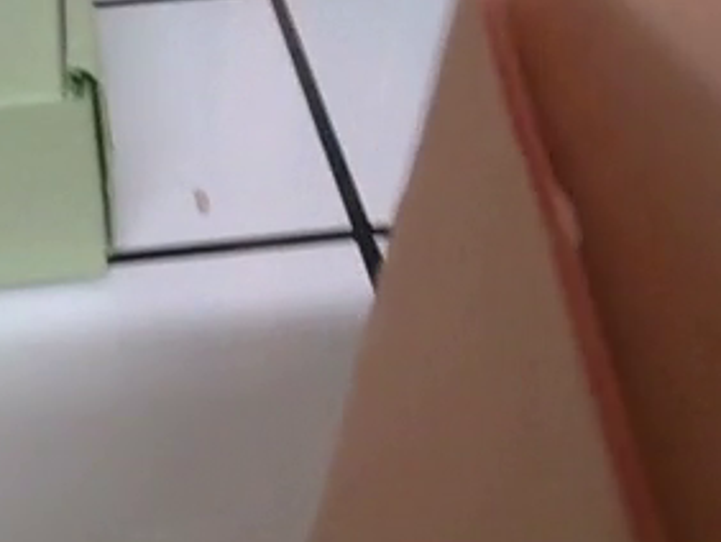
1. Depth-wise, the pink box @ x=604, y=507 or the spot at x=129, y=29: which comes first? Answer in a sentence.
Out of the pink box @ x=604, y=507 and the spot at x=129, y=29, closest to the camera is the pink box @ x=604, y=507.
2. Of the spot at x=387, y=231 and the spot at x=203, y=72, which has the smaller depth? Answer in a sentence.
Between the spot at x=387, y=231 and the spot at x=203, y=72, the one more in the foreground is the spot at x=387, y=231.
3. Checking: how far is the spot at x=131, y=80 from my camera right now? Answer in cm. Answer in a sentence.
From the viewpoint of this photo, the spot at x=131, y=80 is 23.7 cm away.
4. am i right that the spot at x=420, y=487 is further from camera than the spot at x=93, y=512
No
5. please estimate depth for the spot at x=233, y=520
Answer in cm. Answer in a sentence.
Measured from the camera, the spot at x=233, y=520 is 15.4 cm away.
